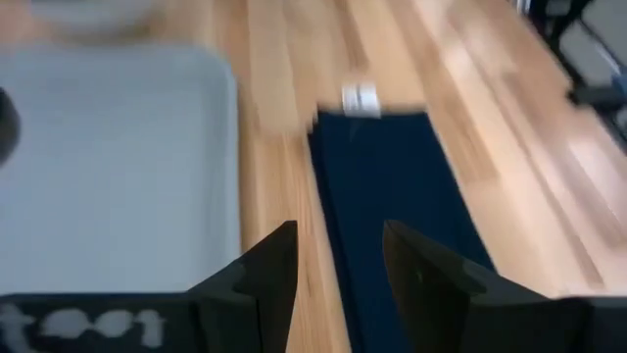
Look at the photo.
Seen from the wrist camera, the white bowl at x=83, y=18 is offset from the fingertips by 22.6 cm left.
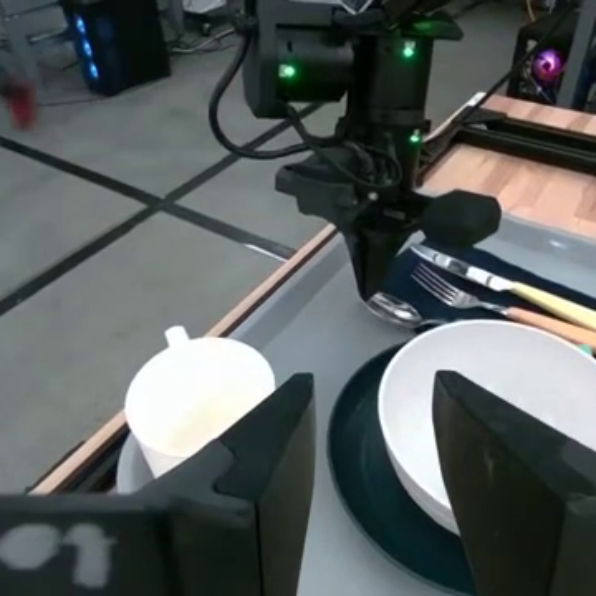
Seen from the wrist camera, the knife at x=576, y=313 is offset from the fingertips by 20.0 cm right.
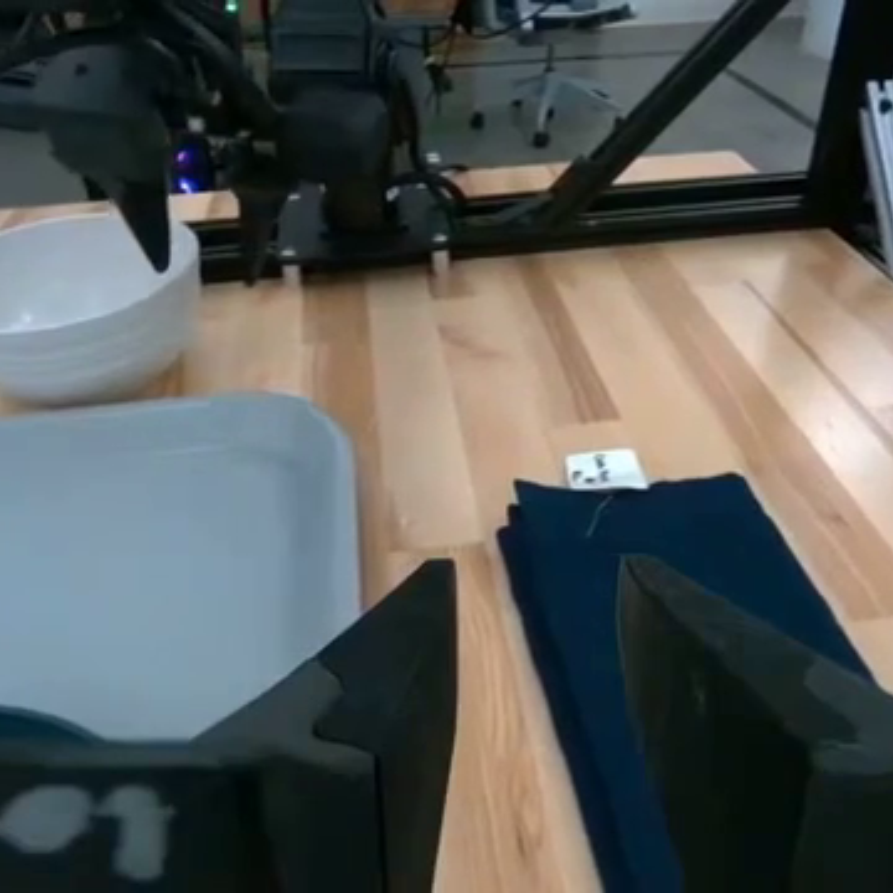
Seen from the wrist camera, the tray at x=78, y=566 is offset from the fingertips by 18.8 cm left.
